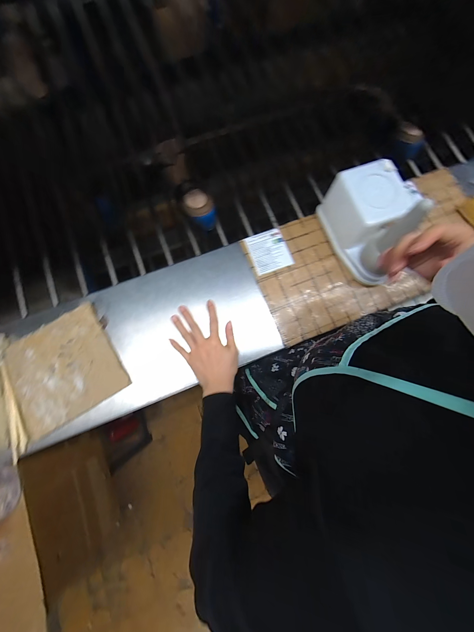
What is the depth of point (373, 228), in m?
0.350
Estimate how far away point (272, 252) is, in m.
0.459
